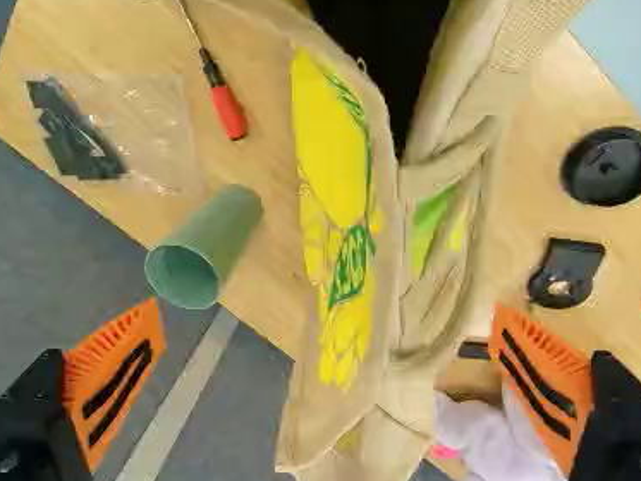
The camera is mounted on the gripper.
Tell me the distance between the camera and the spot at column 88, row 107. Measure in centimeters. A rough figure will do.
It's 56 cm away.
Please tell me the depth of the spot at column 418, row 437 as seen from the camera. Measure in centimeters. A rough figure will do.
Looks like 34 cm.
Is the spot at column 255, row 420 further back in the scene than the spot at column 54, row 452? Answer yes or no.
Yes
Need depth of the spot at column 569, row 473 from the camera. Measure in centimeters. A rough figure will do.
I'd estimate 12 cm.
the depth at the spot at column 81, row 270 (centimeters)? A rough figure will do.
Approximately 62 cm.
